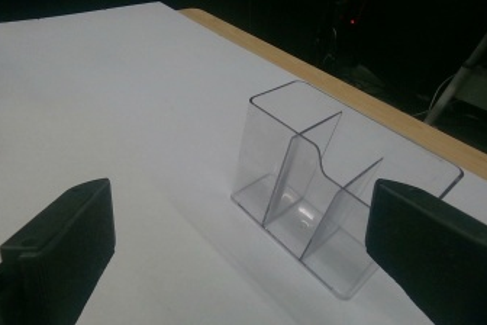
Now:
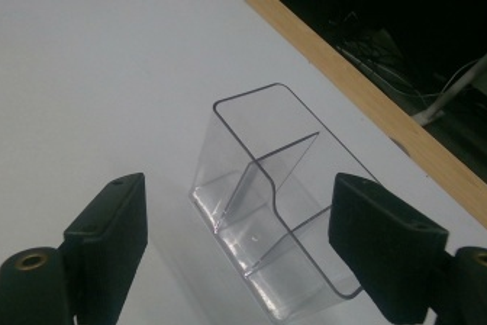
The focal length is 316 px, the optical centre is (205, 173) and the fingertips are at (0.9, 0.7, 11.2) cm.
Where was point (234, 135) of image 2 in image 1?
[272, 117]
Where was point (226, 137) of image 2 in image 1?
[267, 120]
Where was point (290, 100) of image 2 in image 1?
[311, 91]
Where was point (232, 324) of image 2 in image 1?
[299, 304]
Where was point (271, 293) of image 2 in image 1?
[329, 271]
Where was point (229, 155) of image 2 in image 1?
[265, 151]
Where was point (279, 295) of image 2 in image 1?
[336, 272]
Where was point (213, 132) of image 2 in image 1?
[252, 122]
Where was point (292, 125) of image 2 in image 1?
[318, 109]
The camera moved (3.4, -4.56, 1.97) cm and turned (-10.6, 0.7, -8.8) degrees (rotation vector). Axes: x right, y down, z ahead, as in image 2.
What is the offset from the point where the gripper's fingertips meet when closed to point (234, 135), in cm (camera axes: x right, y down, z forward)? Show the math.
Same point in image 1: (272, 117)
Lens distortion: small
Without the rotation = (272, 117) rotated by (10.6, -0.7, 8.8) degrees = (284, 66)
Shift in y = 66 - 135 = -69 px
Pixels from centre = 66 - 173 = -107 px
Depth = (focal length * move down - pixels from centre * move ahead) / shift = (316 * (-4.56) - (-107) * 1.97) / (-69) = (-1440.96 - (-210.79)) / (-69) = -1230.17 / (-69) = 17.8 cm
Right of the camera = (x - centre x) * depth / focal length = (234 - 205) * 17.8 / 316 = 1.6 cm
Down from the camera = (y - centre y) * depth / focal length = (135 - 173) * 17.8 / 316 = -2.1 cm
Offset = (right, down, depth) - fingertips = (1.6, -2.1, 17.8) - (0.9, 0.7, 11.2) = (0.7, -2.8, 6.6) cm
If I closed now, would that point be between the fingertips? no
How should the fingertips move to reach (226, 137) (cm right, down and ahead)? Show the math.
Same point in image 1: (267, 120)
Lens distortion: small
Without the rotation = (267, 120) rotated by (10.6, -0.7, 8.8) degrees = (278, 68)
Shift in y = 68 - 137 = -69 px
Pixels from centre = 68 - 173 = -105 px
Depth = (focal length * move down - pixels from centre * move ahead) / shift = (316 * (-4.56) - (-105) * 1.97) / (-69) = (-1440.96 - (-206.85)) / (-69) = -1234.11 / (-69) = 17.9 cm
Right of the camera = (x - centre x) * depth / focal length = (226 - 205) * 17.9 / 316 = 1.2 cm
Down from the camera = (y - centre y) * depth / focal length = (137 - 173) * 17.9 / 316 = -2.0 cm
Offset = (right, down, depth) - fingertips = (1.2, -2.0, 17.9) - (0.9, 0.7, 11.2) = (0.3, -2.7, 6.7) cm
If I closed now, would that point be between the fingertips? no
